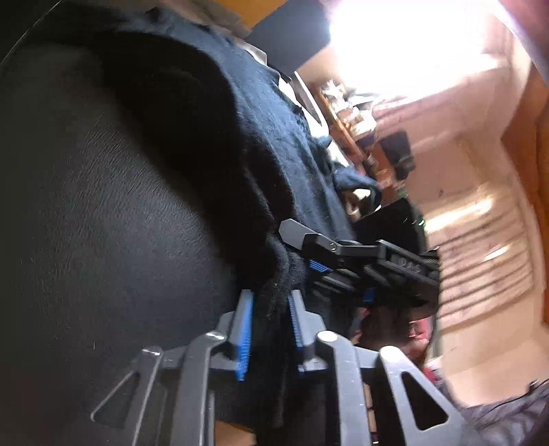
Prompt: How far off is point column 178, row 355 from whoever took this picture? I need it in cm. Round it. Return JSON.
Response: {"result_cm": 7}

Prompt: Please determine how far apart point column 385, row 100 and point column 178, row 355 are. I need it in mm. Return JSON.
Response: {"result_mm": 1944}

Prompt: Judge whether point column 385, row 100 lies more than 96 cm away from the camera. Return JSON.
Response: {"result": true}

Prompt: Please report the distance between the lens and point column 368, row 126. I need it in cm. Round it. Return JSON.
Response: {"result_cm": 136}

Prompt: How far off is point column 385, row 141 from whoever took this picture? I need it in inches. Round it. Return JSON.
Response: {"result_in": 79}

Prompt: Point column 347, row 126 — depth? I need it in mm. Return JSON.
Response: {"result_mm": 1332}

